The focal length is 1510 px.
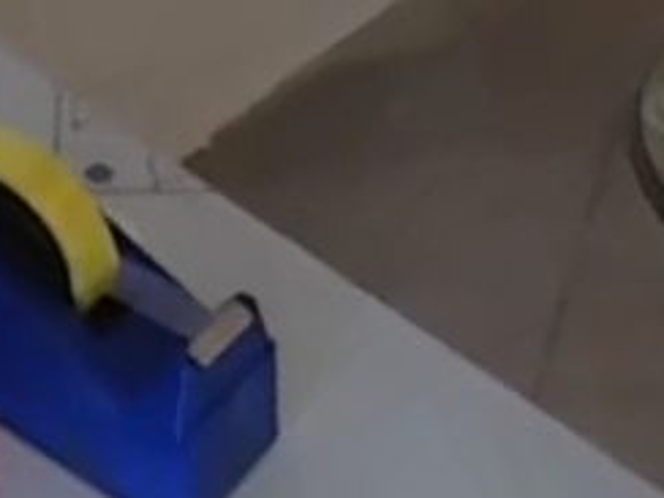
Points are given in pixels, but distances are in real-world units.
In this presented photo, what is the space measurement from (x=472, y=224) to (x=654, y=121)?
59.9cm

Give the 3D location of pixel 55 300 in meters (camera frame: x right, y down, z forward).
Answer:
(-0.113, 0.021, 0.614)

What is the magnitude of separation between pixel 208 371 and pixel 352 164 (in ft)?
3.392

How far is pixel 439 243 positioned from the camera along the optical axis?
61.41 inches

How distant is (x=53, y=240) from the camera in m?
0.598

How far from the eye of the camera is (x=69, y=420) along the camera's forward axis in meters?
0.627

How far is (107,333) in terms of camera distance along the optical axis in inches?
23.92

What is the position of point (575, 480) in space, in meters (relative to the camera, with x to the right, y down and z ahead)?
(0.104, 0.099, 0.670)

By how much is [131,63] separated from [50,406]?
1127mm

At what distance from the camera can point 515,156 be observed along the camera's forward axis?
145.9cm

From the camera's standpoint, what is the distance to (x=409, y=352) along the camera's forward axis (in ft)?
2.299

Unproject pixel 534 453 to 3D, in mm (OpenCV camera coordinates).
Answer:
(88, 88, 676)

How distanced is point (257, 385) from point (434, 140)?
3.014 ft

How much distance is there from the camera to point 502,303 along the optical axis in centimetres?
152.9

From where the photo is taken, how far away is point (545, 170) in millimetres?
1438

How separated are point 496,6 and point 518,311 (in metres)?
0.440

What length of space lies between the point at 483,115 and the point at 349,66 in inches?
6.46

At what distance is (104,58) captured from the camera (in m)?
1.708
